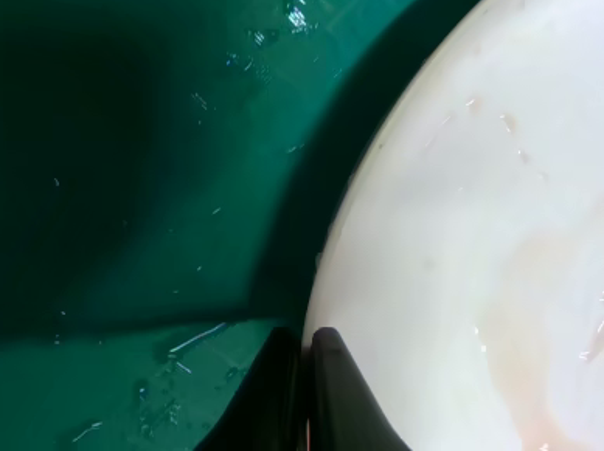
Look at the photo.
fingertip distance (the white plate near (583,203)): 73 mm
